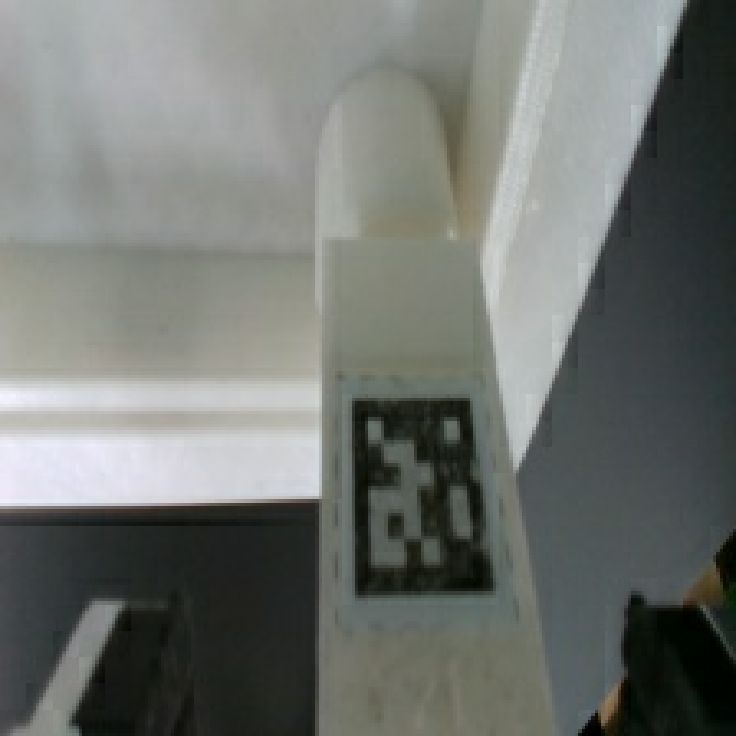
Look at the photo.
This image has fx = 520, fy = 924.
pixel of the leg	[412, 428]
